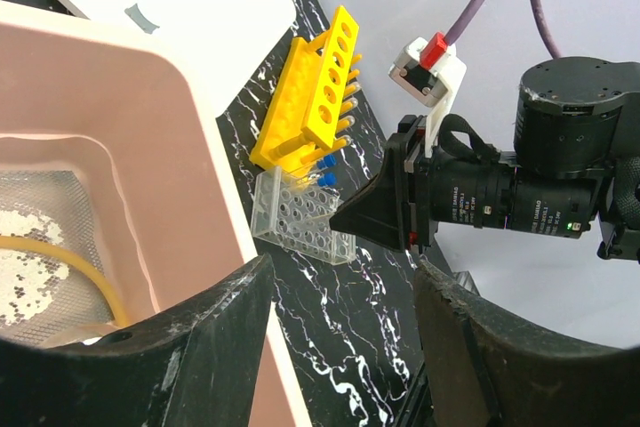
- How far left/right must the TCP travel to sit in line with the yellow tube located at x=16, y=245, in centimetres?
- 20.1 centimetres left
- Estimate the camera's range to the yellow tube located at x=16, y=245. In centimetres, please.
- About 23.3 centimetres
